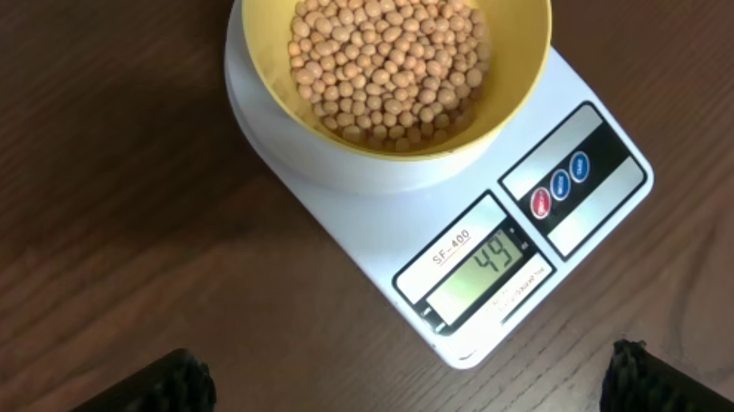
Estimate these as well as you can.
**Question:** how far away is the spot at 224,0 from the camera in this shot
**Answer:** 10.8 inches

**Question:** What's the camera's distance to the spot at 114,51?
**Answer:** 10.6 inches

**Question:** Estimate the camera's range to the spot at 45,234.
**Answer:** 10.1 inches

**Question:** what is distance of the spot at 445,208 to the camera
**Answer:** 9.3 inches

